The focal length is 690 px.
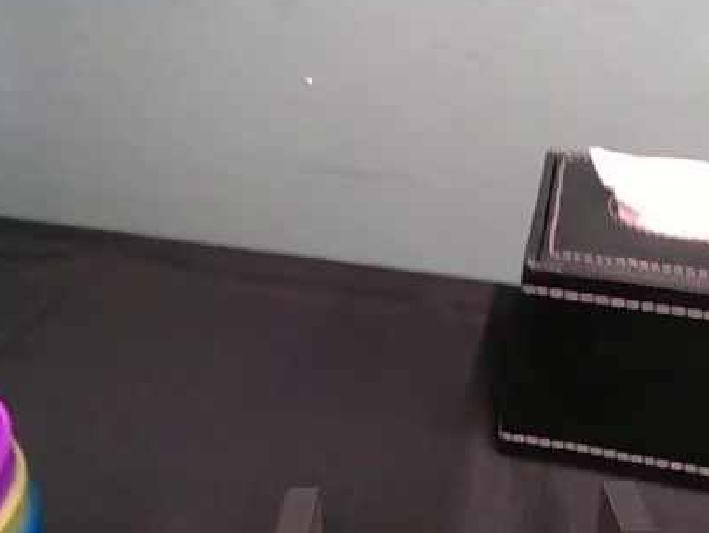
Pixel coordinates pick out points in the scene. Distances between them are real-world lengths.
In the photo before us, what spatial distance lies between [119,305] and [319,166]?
0.344 m

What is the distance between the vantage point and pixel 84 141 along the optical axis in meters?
0.780

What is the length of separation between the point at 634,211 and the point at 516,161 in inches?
14.79

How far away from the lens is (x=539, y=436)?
11.04 inches

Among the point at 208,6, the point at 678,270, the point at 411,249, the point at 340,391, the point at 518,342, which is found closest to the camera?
the point at 678,270

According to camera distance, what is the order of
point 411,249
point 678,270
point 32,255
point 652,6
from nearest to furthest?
point 678,270
point 32,255
point 652,6
point 411,249

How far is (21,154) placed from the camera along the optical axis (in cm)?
81.4

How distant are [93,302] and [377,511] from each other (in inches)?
8.74

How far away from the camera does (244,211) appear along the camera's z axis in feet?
2.494

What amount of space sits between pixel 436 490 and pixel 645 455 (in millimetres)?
87

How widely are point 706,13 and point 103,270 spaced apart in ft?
1.619

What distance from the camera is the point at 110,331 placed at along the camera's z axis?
14.88 inches

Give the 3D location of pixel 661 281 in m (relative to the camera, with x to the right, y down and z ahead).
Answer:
(0.108, 0.005, 0.233)

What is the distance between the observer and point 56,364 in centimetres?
35.4

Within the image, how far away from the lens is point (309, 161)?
70.7cm

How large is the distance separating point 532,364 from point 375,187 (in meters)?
0.453

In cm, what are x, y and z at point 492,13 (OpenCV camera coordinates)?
(11.8, -21.7, 58.7)

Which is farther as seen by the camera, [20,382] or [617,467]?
[20,382]

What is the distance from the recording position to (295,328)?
1.243 ft

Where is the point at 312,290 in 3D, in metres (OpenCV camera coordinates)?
(-0.024, 0.014, 0.413)

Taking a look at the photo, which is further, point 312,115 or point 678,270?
point 312,115

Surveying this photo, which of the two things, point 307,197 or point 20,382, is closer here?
point 20,382

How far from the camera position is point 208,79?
0.699 metres
